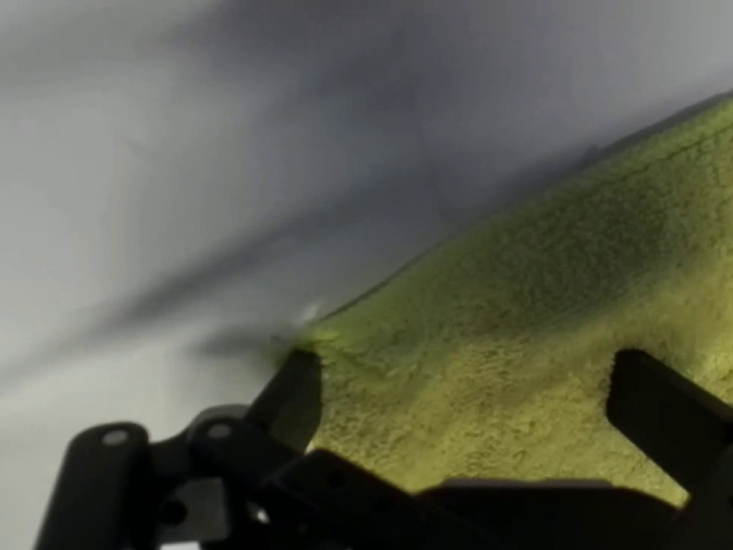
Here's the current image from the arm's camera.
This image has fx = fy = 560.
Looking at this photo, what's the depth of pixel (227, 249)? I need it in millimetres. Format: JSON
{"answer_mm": 139}
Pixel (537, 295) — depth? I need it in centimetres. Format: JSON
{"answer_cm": 14.5}
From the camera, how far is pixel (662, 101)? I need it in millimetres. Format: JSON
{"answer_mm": 131}
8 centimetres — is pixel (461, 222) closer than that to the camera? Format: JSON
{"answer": false}
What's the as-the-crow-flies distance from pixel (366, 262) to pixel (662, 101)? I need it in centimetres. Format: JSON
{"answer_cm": 7.8}
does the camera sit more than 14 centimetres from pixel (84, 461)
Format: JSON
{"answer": false}
